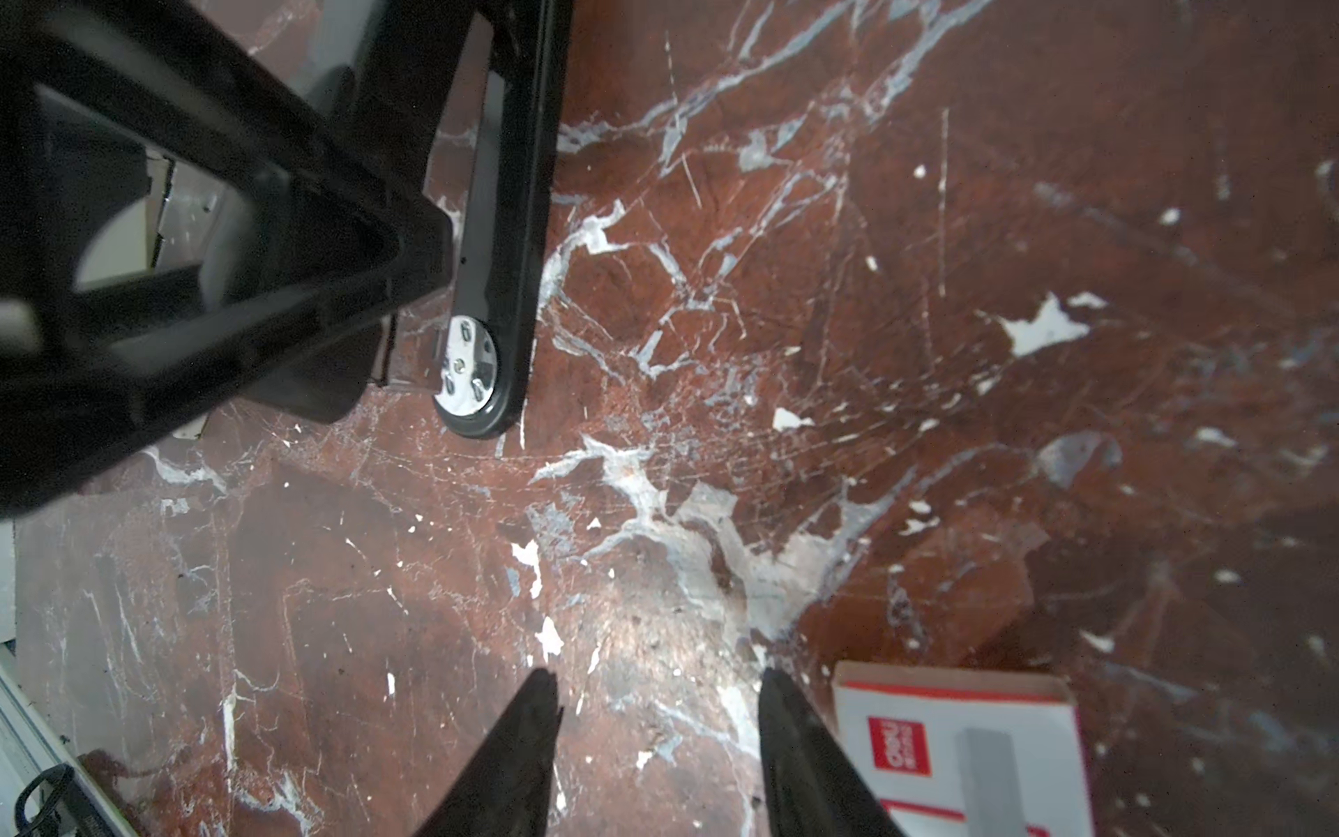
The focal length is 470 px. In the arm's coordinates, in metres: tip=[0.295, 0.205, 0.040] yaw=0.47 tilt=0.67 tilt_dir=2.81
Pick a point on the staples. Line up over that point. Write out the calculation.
Staples: pixel (956, 754)
Going straight down, the gripper lands at: (704, 631)
Offset right in the image ≈ 0.054 m
Offset up in the image ≈ -0.008 m
Image right, in the arm's axes = (cos(yaw), sin(yaw)) = (cos(0.47), sin(0.47)) = (0.892, 0.453)
Image up, in the arm's axes = (-sin(yaw), cos(yaw)) = (-0.453, 0.892)
Move = offset right * image right + offset up * image up = 0.054 * (0.892, 0.453) + (-0.008) * (-0.453, 0.892) = (0.052, 0.017) m
Target = tip + move = (0.295, 0.205) + (0.052, 0.017) = (0.347, 0.222) m
Distance to move = sqrt(0.052^2 + 0.017^2) = 0.055 m
Lined up already (within 0.02 m)? 0.055 >= 0.02, so no
